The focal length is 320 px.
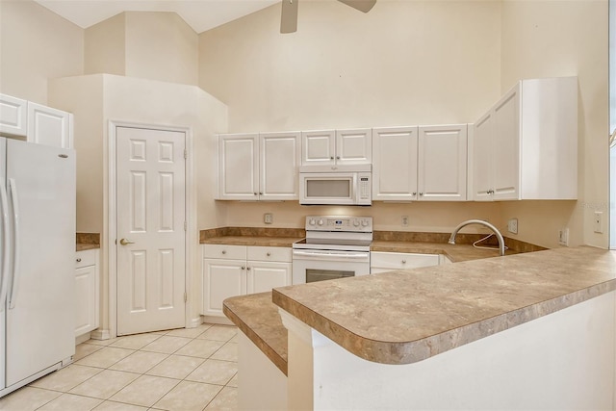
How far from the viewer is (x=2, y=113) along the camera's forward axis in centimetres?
235

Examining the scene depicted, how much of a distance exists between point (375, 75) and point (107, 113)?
276 cm

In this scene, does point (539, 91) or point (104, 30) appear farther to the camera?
point (104, 30)

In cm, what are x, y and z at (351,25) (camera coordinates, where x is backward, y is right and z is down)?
(-366, 50, -204)

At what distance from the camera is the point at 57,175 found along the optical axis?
2.43 meters

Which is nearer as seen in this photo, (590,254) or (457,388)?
(457,388)

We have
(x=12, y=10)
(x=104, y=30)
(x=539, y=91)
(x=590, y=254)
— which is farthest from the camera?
(x=104, y=30)

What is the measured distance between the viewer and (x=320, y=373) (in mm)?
620

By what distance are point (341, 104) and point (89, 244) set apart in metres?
2.93

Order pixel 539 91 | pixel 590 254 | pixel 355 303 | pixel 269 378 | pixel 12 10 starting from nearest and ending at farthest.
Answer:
pixel 355 303 → pixel 269 378 → pixel 590 254 → pixel 539 91 → pixel 12 10

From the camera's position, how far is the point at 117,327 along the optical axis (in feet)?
10.0

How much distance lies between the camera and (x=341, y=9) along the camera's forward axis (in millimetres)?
3686

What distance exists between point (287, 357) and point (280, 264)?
249 centimetres

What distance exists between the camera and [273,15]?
12.7 ft

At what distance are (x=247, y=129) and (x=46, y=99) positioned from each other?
1.96 metres

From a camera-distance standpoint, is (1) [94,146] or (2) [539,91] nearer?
(2) [539,91]

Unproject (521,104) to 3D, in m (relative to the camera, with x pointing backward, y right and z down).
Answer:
(-1.92, 1.27, -0.60)

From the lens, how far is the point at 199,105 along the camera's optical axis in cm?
341

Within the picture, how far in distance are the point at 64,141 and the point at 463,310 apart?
3.42 metres

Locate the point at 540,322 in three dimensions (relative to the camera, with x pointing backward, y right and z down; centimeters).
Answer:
(-92, 66, 33)

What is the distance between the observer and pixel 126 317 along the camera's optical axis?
3.09 metres

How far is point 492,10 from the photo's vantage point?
3285 millimetres

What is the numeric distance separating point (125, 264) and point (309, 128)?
7.80 feet
